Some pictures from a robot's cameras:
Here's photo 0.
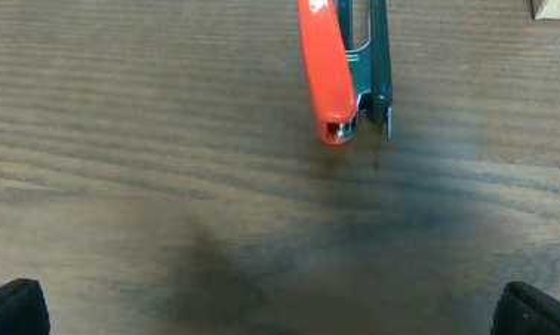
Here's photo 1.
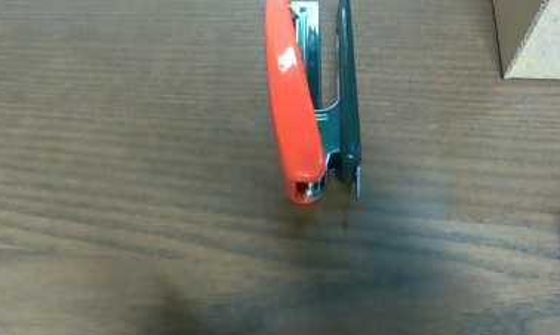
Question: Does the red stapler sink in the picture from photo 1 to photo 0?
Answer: No

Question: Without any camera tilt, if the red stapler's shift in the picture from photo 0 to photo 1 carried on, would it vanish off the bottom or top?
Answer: Bottom

